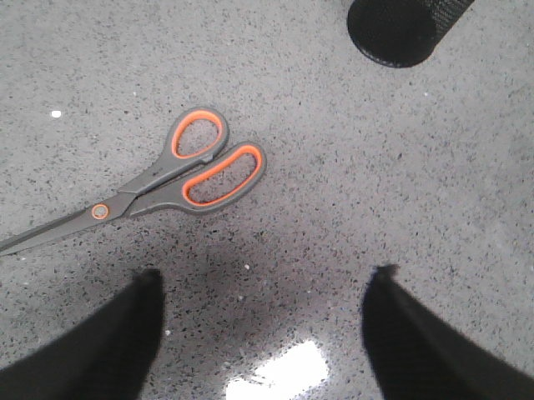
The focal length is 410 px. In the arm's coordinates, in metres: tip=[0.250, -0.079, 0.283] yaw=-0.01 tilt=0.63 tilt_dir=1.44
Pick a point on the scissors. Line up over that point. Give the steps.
Scissors: pixel (148, 192)
Spot straight below the gripper: (234, 297)
Error right in the picture ~ -0.065 m
Error up in the picture ~ 0.070 m
Picture right, in the arm's axes = (cos(yaw), sin(yaw)) = (cos(-0.01), sin(-0.01)) = (1.000, -0.010)
Picture up, in the arm's axes = (-sin(yaw), cos(yaw)) = (0.010, 1.000)
Move = error right * picture right + error up * picture up = -0.065 * (1.000, -0.010) + 0.070 * (0.010, 1.000) = (-0.064, 0.071) m
Goal = tip + move = (0.250, -0.079) + (-0.064, 0.071) = (0.186, -0.008) m
Length of the move = sqrt((-0.064)**2 + 0.071**2) = 0.096 m
Lined up before the move (within 0.02 m)? 0.096 >= 0.02, so no
